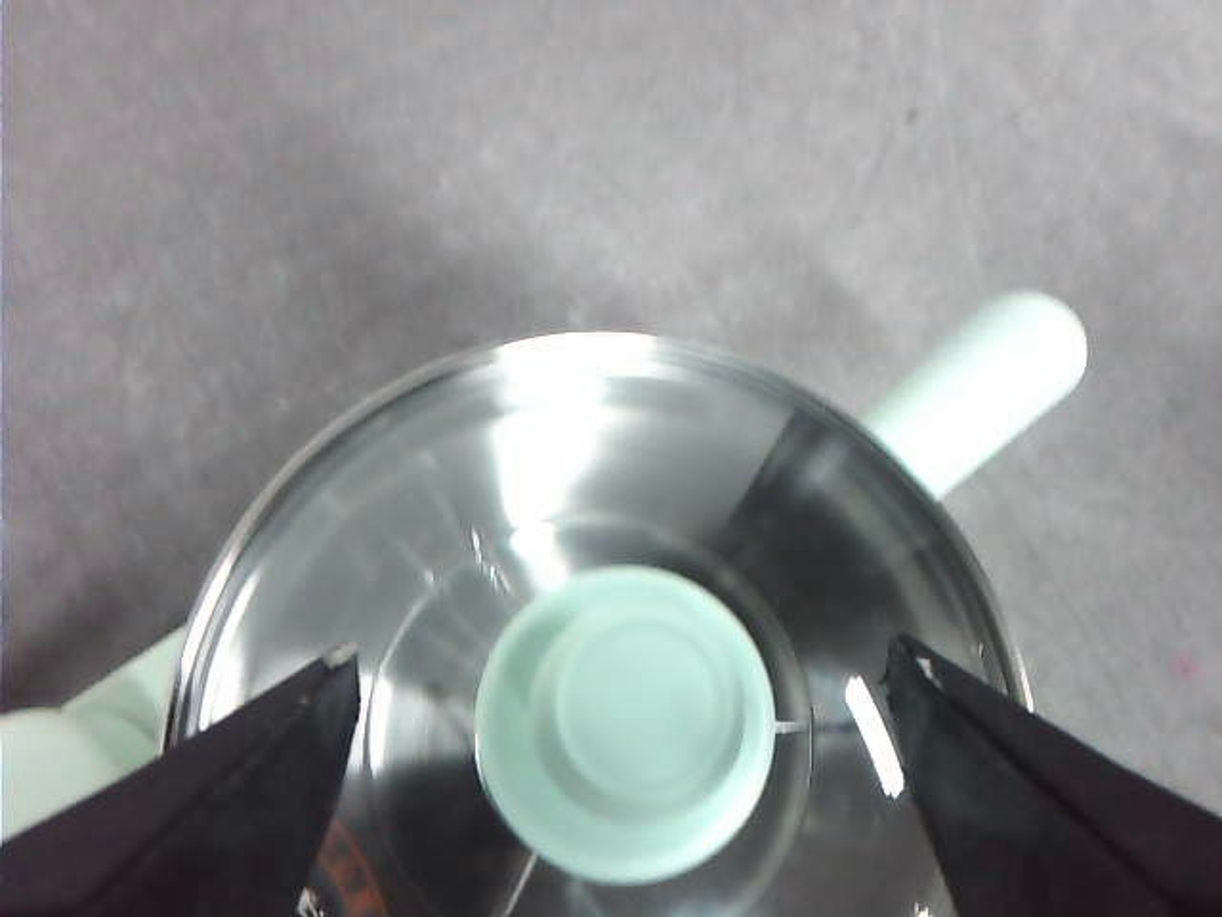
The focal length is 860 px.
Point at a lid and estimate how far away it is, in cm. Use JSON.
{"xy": [556, 461], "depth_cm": 19.4}
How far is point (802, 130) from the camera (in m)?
0.390
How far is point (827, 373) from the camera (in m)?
0.351
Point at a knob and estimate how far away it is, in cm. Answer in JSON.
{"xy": [629, 723], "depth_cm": 12.1}
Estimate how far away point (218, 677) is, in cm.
16.4
